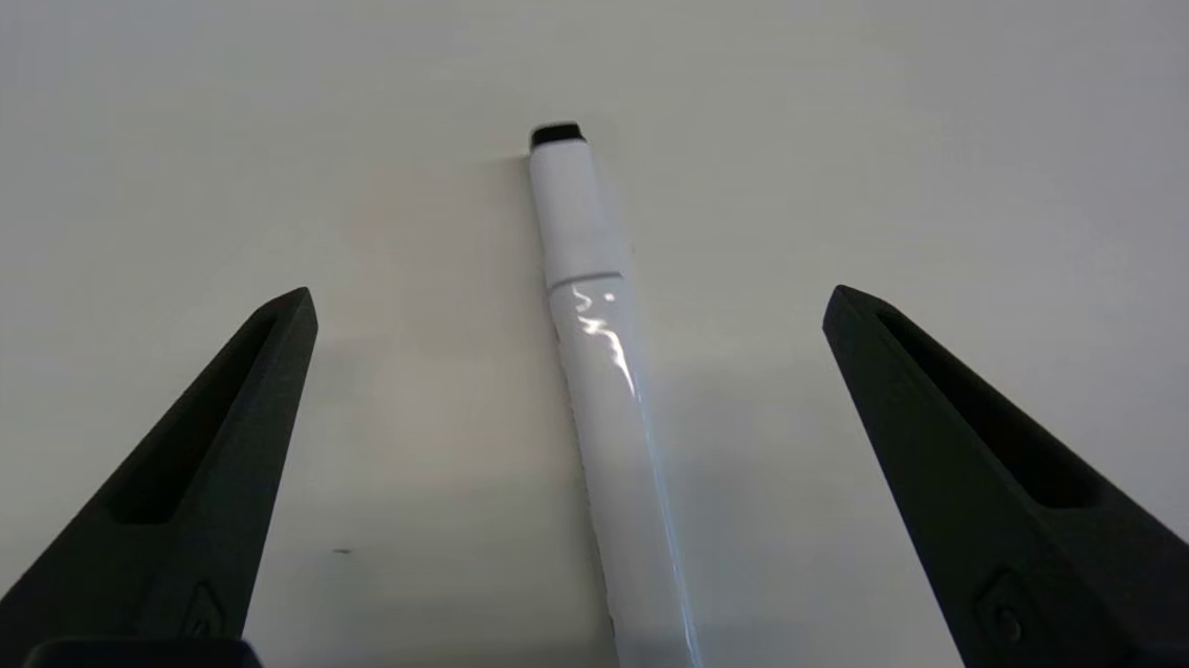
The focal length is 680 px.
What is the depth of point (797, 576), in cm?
14.8
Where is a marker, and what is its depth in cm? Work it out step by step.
Location: (590, 299)
Edge pixels: (573, 417), (645, 404)
Size in pixels = sqrt((645 - 573)^2 + (417 - 404)^2) = 73 px
Actual size: about 1.6 cm
Distance = focal length * actual size / size in pixels = 680 * 1.6 / 73 = 14.9 cm
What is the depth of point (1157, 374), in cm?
16.6
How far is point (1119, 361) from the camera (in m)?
0.166
